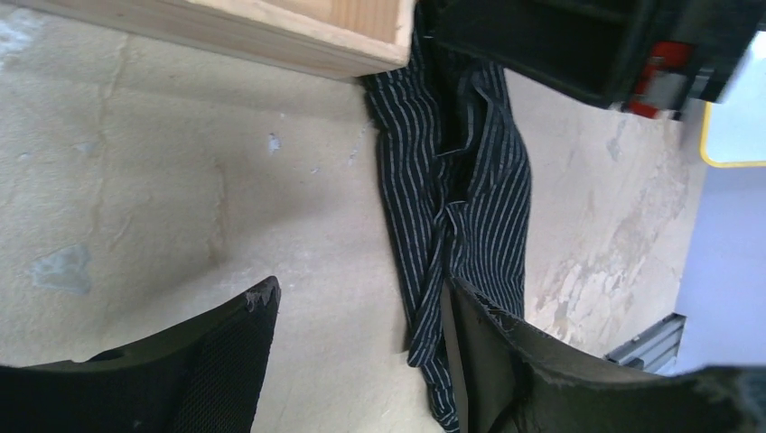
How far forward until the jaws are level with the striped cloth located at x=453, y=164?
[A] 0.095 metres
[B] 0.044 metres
A
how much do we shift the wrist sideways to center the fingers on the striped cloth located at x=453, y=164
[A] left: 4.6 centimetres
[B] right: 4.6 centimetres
B
